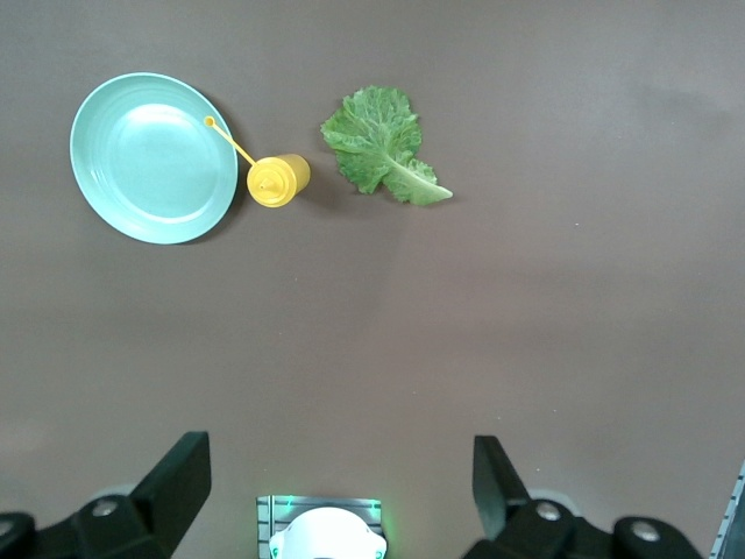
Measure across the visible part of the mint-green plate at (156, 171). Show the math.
Real span: about 19.9 cm
Edges: (126, 75), (179, 241)
Apparent span = sqrt((179 - 126)^2 + (241 - 75)^2) = 174 px
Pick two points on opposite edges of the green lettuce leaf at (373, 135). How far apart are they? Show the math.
Real span: about 13.9 cm
Edges: (355, 93), (403, 200)
Apparent span = sqrt((403 - 355)^2 + (200 - 93)^2) = 117 px
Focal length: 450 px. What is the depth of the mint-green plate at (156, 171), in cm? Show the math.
Distance from the camera = focal length * real span / apparent span = 450 * 19.9 / 174 = 51.5 cm
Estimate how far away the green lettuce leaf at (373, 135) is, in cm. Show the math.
Distance from the camera = focal length * real span / apparent span = 450 * 13.9 / 117 = 53.5 cm
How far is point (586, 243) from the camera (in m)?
0.60
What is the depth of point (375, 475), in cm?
70.1
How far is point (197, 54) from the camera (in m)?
0.53
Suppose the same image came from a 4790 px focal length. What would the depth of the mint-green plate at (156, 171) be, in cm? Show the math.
Distance from the camera = focal length * real span / apparent span = 4790 * 19.9 / 174 = 547.8 cm
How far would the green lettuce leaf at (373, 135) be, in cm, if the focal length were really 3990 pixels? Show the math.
Distance from the camera = focal length * real span / apparent span = 3990 * 13.9 / 117 = 474.0 cm
